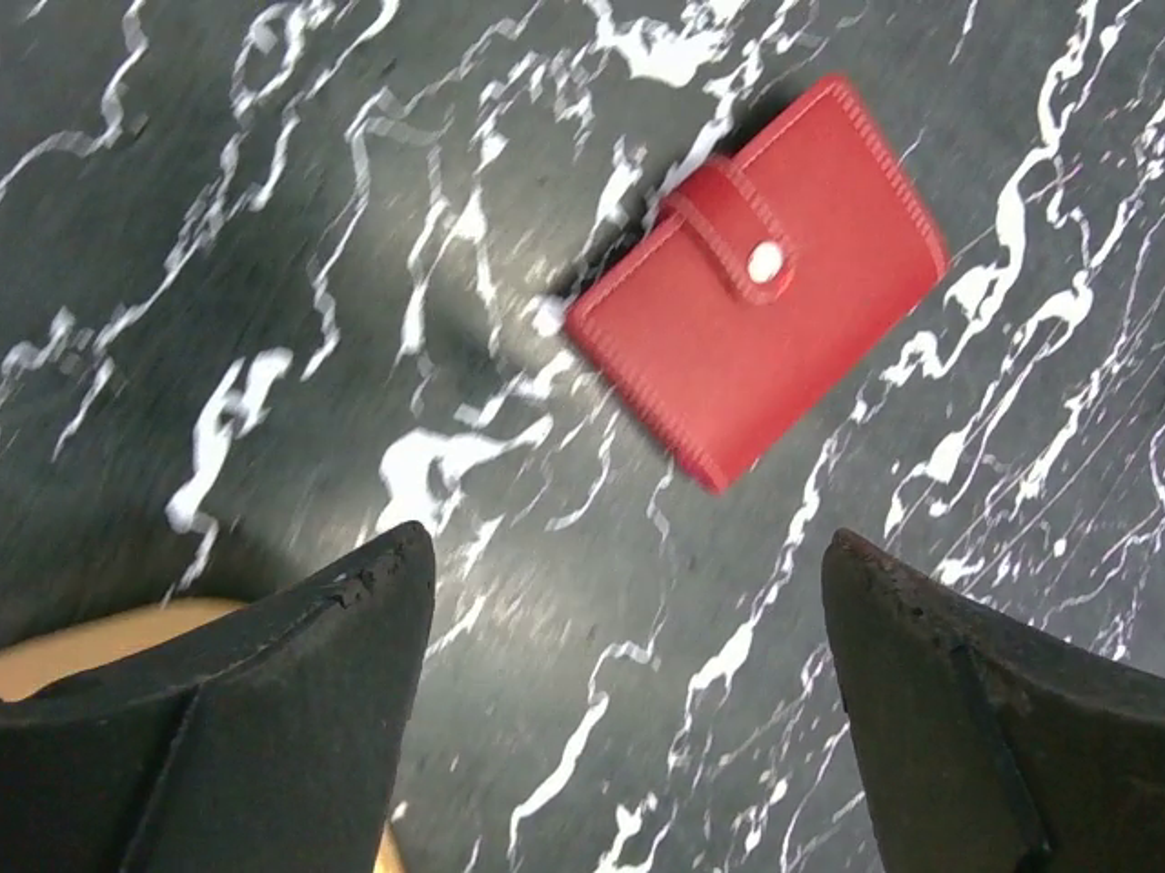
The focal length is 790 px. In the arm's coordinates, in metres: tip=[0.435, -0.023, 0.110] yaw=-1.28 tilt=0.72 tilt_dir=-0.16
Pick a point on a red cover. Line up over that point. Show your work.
Red cover: pixel (789, 259)
Going straight down, the gripper lands at: (517, 435)
Error right in the image ~ 0.072 m
Error up in the image ~ 0.050 m
Image right, in the arm's axes = (cos(yaw), sin(yaw)) = (cos(-1.28), sin(-1.28)) = (0.287, -0.958)
Image up, in the arm's axes = (-sin(yaw), cos(yaw)) = (0.958, 0.287)
Move = error right * image right + error up * image up = 0.072 * (0.287, -0.958) + 0.050 * (0.958, 0.287) = (0.069, -0.055) m
New position = tip + move = (0.435, -0.023) + (0.069, -0.055) = (0.504, -0.078) m
Distance to move = sqrt(0.069**2 + (-0.055)**2) = 0.088 m
Lined up to begin with (within 0.02 m)? 0.088 >= 0.02, so no
